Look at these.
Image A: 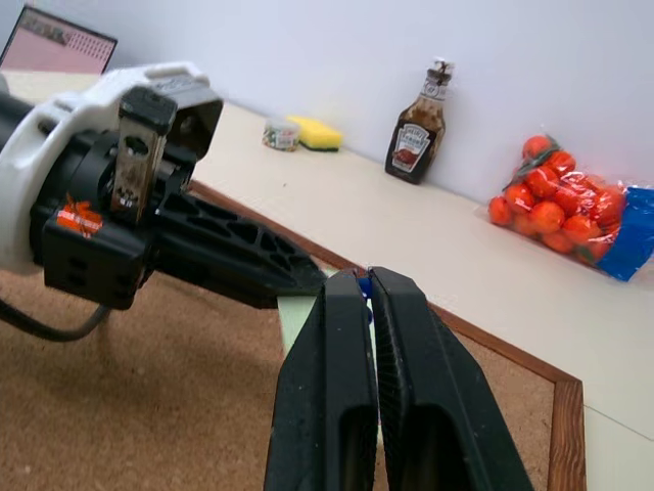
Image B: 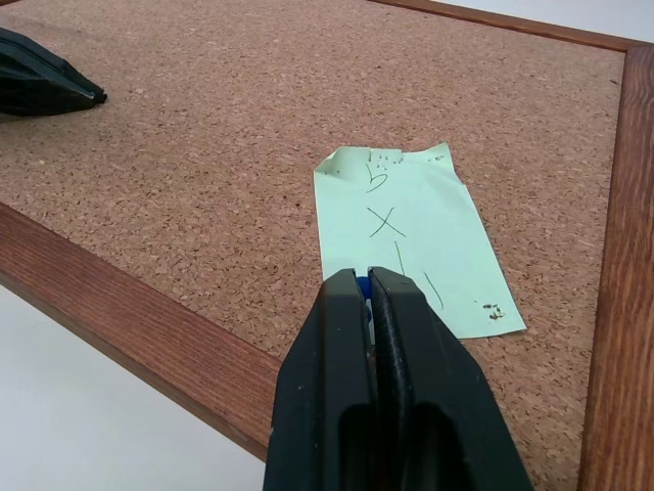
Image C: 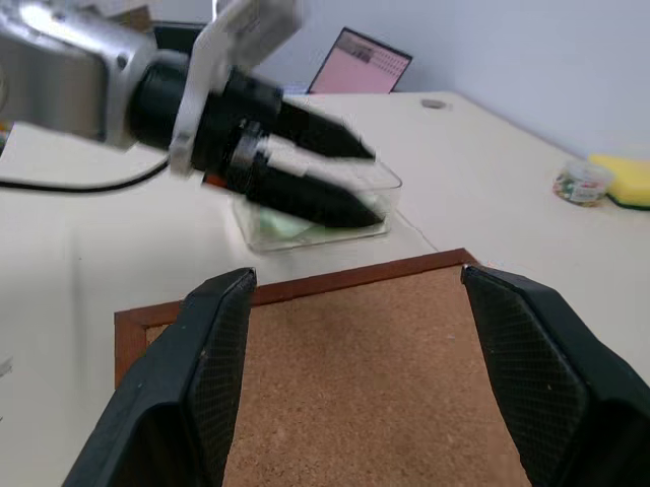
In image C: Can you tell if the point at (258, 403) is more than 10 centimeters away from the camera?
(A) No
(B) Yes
B

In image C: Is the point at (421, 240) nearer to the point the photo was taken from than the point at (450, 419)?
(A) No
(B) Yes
A

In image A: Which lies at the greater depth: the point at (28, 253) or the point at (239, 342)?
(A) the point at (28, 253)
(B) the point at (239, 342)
B

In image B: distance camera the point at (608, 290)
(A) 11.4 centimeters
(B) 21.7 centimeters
A

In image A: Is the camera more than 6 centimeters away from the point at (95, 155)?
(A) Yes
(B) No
A

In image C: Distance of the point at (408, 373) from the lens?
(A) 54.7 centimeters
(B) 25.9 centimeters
B

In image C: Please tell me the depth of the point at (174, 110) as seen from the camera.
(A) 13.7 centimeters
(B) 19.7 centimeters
B

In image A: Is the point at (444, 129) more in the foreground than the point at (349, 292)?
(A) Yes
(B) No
B

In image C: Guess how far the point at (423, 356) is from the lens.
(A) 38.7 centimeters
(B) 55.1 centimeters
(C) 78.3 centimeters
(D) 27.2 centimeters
D

